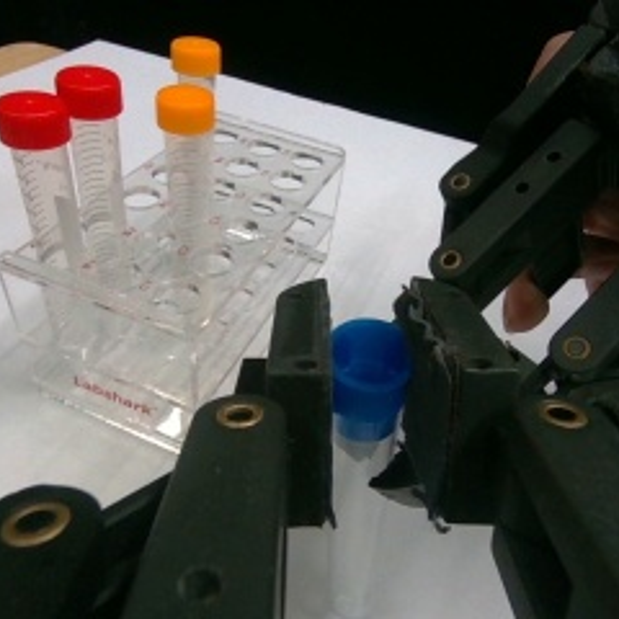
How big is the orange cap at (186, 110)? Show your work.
Real span ≈ 1.9 cm
Edges: (158, 110), (212, 110)
Span in the image = 212 - 158 = 54 px
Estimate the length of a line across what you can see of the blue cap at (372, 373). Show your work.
Real span ≈ 2.1 cm
Edges: (372, 318), (372, 439)
Span in the image = 439 - 318 = 121 px
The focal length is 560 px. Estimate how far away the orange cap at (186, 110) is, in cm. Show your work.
Distance from the camera = focal length * real span / span in the image = 560 * 1.9 / 54 = 19.7 cm
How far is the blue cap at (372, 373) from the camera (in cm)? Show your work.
Distance from the camera = focal length * real span / span in the image = 560 * 2.1 / 121 = 9.7 cm
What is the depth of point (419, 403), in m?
0.089
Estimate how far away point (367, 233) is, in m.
0.367
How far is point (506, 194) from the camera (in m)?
0.134
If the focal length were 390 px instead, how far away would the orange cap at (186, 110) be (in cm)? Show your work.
Distance from the camera = focal length * real span / span in the image = 390 * 1.9 / 54 = 13.7 cm
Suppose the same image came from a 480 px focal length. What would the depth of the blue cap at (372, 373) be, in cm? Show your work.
Distance from the camera = focal length * real span / span in the image = 480 * 2.1 / 121 = 8.3 cm
